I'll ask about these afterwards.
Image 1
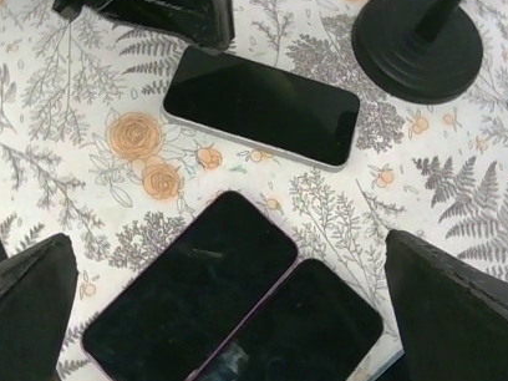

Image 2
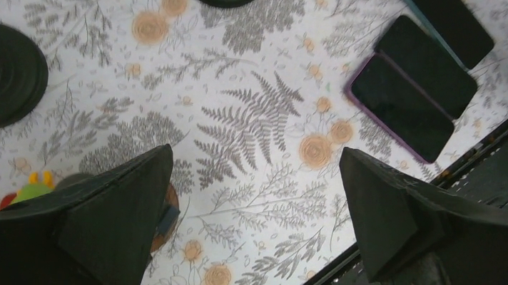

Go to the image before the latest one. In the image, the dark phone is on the left.
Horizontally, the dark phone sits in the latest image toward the right.
